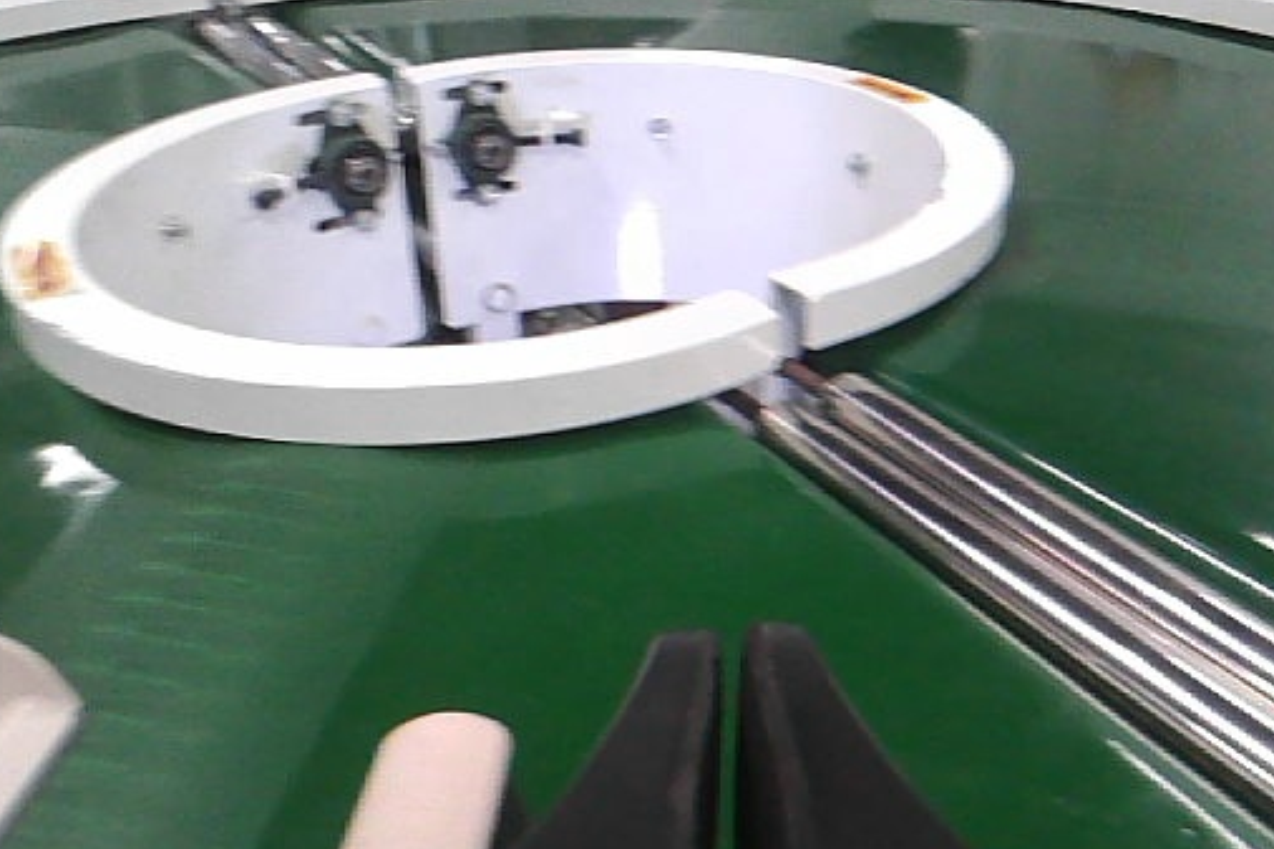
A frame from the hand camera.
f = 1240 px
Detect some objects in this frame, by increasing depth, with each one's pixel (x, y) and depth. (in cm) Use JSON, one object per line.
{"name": "black metal clamp", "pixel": [348, 165], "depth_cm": 99.7}
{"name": "black metal clamp", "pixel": [484, 147], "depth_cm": 106.4}

